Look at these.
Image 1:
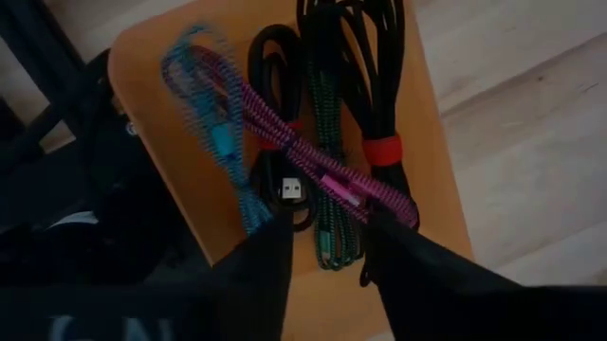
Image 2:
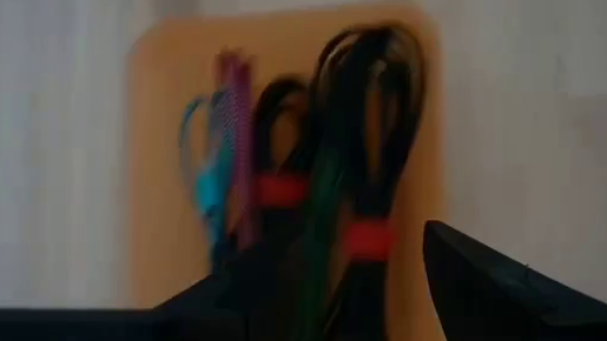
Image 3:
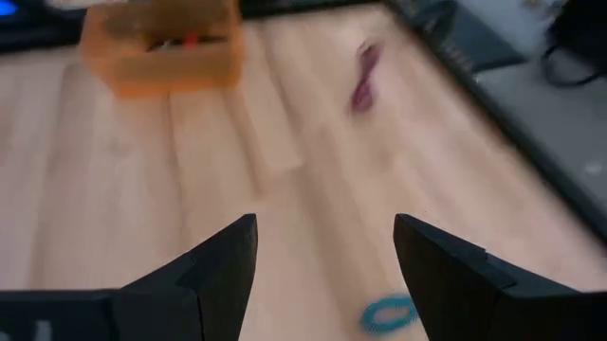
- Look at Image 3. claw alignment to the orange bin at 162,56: 169 mm to the left; 57 mm up.
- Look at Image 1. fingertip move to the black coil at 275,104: 27 mm to the left; 33 mm up; 74 mm forward.
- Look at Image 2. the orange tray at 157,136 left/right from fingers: 114 mm to the left.
